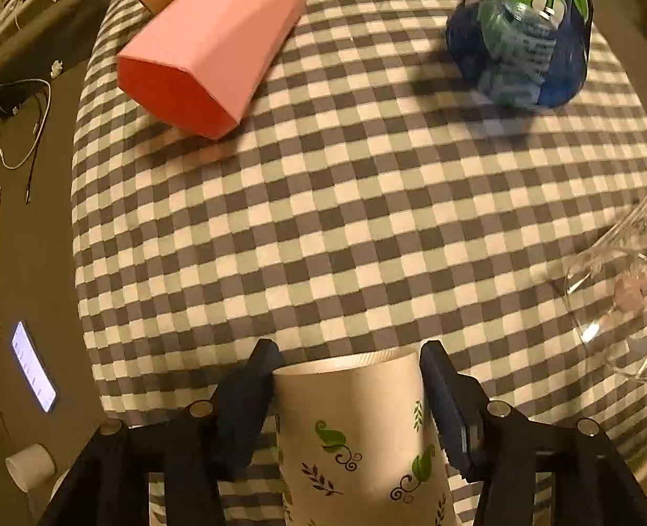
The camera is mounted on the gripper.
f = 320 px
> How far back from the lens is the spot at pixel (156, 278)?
14 centimetres
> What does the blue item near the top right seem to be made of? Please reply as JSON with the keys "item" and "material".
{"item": "blue bottle-like container", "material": "plastic"}
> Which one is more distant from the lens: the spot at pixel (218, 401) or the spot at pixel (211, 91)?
the spot at pixel (211, 91)
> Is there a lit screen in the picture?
Yes, a device with a glowing screen is lying at the left.
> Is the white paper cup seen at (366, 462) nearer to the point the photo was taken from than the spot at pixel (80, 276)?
yes
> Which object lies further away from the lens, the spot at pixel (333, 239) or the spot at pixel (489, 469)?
the spot at pixel (333, 239)
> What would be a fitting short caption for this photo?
Robot gripper holding a leaf-patterned cup
